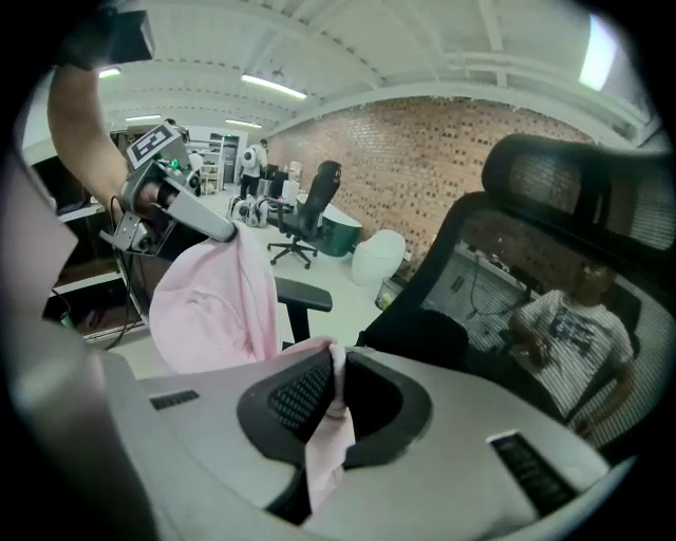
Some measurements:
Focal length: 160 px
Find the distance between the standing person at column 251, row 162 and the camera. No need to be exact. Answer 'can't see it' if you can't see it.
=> 2.8 meters.
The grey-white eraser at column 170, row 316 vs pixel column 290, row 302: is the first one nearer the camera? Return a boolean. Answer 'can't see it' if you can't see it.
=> can't see it
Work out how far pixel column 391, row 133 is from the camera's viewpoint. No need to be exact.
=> 1.7 meters.
